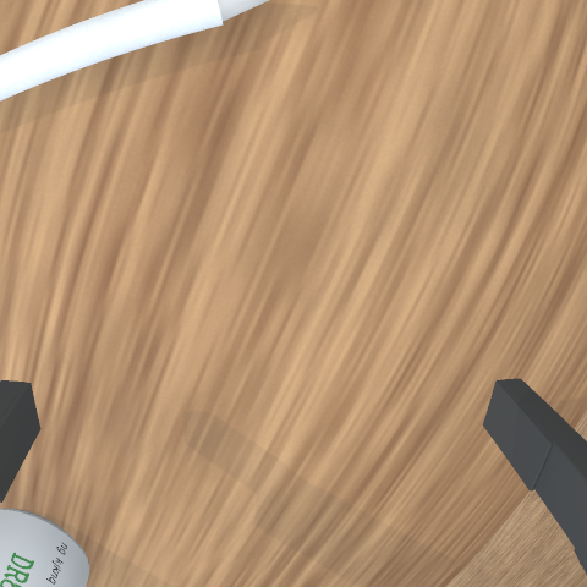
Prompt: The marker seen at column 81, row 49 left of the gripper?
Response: Yes.

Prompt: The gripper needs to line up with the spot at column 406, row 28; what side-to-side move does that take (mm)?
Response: My estimate is 37mm to the right.

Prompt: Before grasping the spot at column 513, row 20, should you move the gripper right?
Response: Yes.

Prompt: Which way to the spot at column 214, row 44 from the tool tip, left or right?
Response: Left for the spot at column 214, row 44.

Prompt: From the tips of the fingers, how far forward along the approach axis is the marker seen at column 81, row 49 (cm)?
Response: About 2.8cm along the axis.

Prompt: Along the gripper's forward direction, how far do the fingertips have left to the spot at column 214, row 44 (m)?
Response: Roughly 0.039m.

